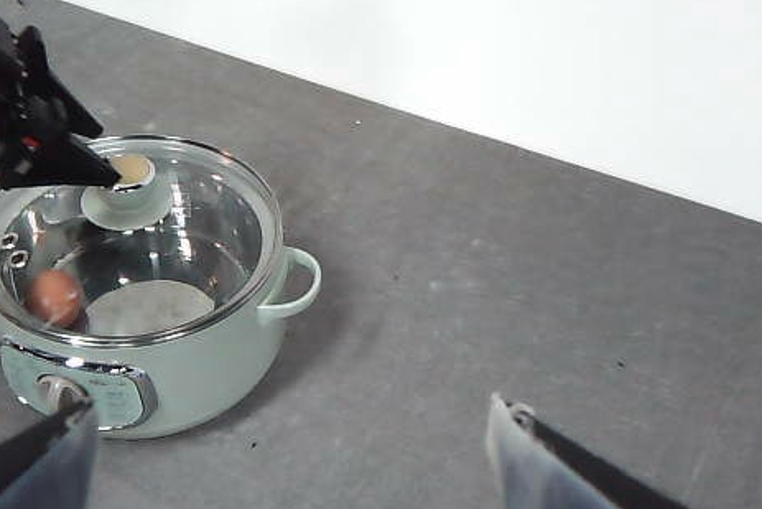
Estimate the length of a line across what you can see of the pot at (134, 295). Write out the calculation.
Real size ≈ 19.2 cm
Edge pixels: (106, 189), (204, 421)
Size in pixels = √((204 − 106)² + (421 − 189)²) = 252 px
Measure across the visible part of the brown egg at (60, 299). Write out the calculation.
Real size ≈ 4.7 cm
Edge pixels: (32, 283), (81, 311)
Size in pixels = √((81 − 32)² + (311 − 283)²) = 56 px
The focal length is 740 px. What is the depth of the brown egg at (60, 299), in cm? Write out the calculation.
Depth = focal length × real size ÷ size in pixels = 740 × 4.7 ÷ 56 = 62.1 cm
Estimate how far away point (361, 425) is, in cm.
62.0
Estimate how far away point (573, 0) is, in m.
0.777
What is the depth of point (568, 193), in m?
0.840
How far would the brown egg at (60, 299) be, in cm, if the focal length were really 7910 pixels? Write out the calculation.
Depth = focal length × real size ÷ size in pixels = 7910 × 4.7 ÷ 56 = 663.9 cm
